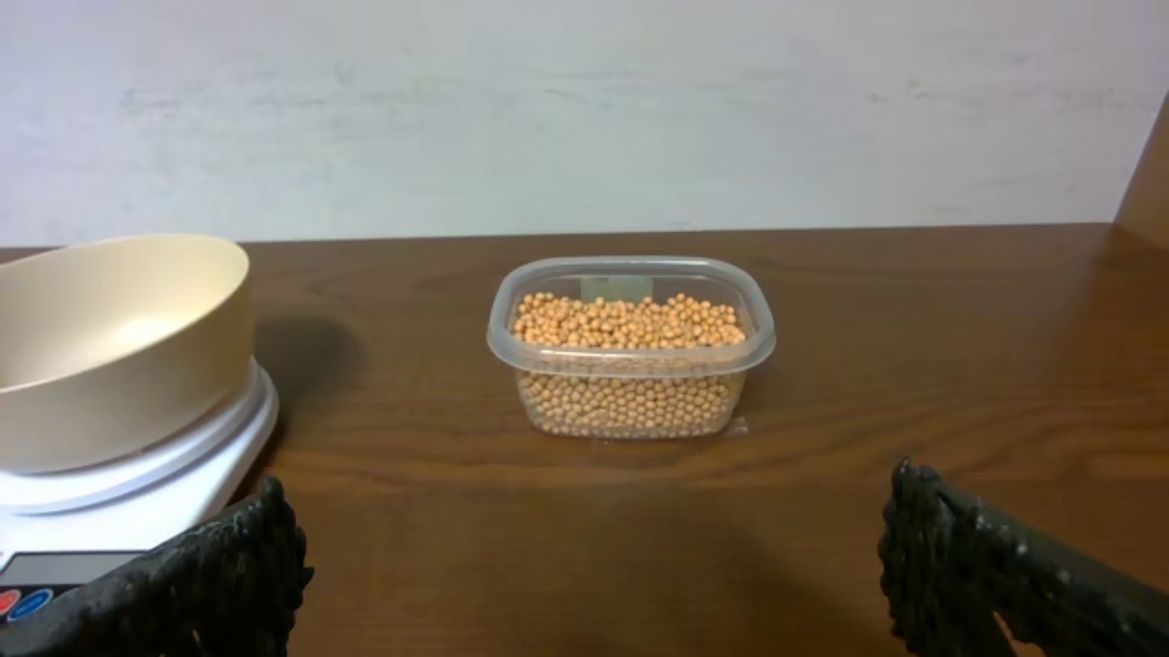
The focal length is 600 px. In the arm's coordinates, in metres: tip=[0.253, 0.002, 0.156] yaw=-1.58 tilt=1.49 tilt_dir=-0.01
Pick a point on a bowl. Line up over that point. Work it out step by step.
Bowl: at (123, 309)
Where the gripper would land: below the picture
Error right in the picture ≈ -0.295 m
Error up in the picture ≈ 0.264 m
Picture right, in the arm's axes = (cos(yaw), sin(yaw)) = (cos(-1.58), sin(-1.58)) = (-0.009, -1.000)
Picture up, in the arm's axes = (-sin(yaw), cos(yaw)) = (1.000, -0.009)
Move = error right × picture right + error up × picture up = -0.295 × (-0.009, -1.000) + 0.264 × (1.000, -0.009) = (0.267, 0.293) m
New position = tip + move = (0.253, 0.002) + (0.267, 0.293) = (0.520, 0.295) m
Length of the move = √(0.267² + 0.293²) = 0.396 m
Lined up already (within 0.02 m)? 0.396 ≥ 0.02, so no
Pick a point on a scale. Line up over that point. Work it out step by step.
Scale: at (86, 517)
Where the gripper would land: below the picture
Error right in the picture ≈ -0.242 m
Error up in the picture ≈ 0.135 m
Picture right, in the arm's axes = (cos(yaw), sin(yaw)) = (cos(-1.58), sin(-1.58)) = (-0.009, -1.000)
Picture up, in the arm's axes = (-sin(yaw), cos(yaw)) = (1.000, -0.009)
Move = error right × picture right + error up × picture up = -0.242 × (-0.009, -1.000) + 0.135 × (1.000, -0.009) = (0.137, 0.241) m
New position = tip + move = (0.253, 0.002) + (0.137, 0.241) = (0.390, 0.243) m
Length of the move = √(0.137² + 0.241²) = 0.277 m
Lined up already (within 0.02 m)? 0.277 ≥ 0.02, so no
